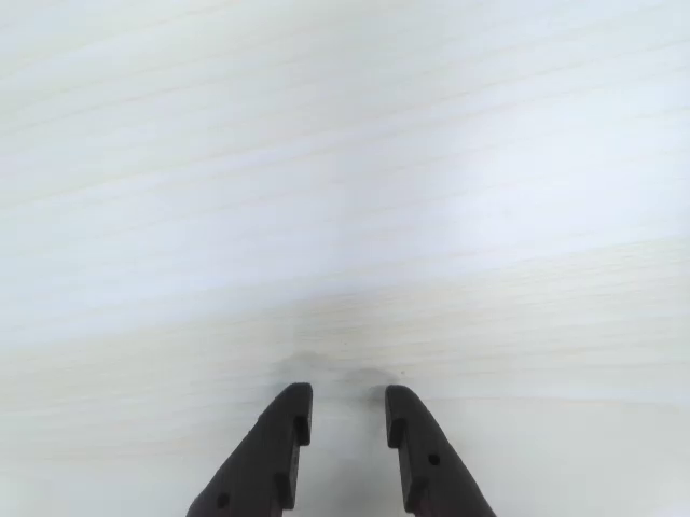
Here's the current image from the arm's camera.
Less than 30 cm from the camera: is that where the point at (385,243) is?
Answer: Yes.
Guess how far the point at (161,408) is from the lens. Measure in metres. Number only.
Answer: 0.137
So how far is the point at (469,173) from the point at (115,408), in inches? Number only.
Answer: 5.9
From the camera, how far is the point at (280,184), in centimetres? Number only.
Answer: 12.8
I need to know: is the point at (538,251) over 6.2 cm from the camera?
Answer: Yes.
